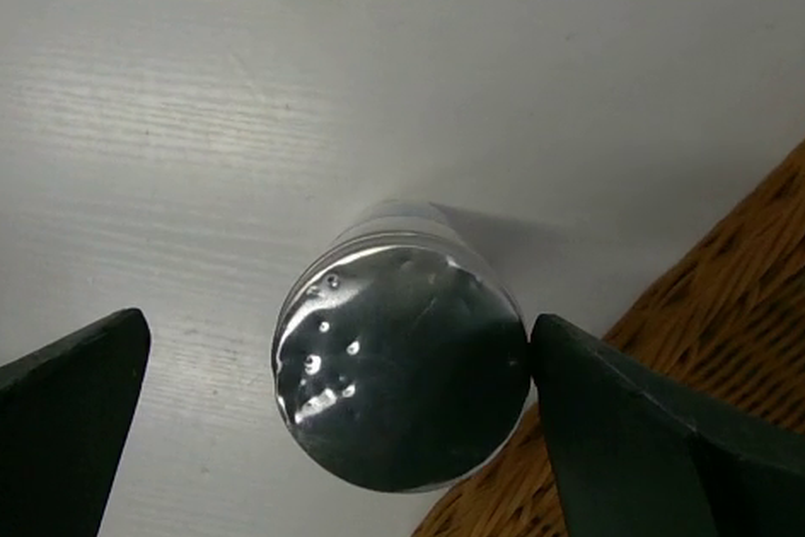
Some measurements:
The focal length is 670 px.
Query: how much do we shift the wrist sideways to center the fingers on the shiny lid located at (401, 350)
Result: 1.4 cm to the right
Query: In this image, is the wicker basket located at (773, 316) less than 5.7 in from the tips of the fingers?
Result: no
